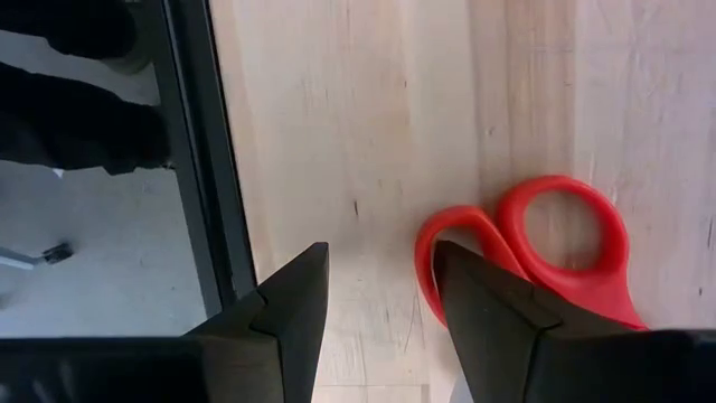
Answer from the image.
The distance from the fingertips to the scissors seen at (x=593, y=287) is 5.6 centimeters.
